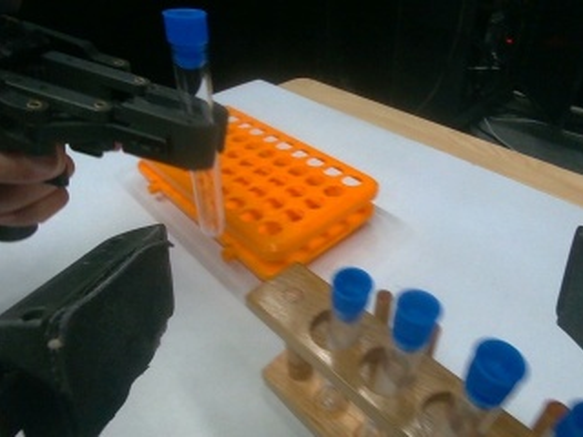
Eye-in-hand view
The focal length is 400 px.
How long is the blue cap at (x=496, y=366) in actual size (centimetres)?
2.2cm.

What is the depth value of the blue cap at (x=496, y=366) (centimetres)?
12.2cm.

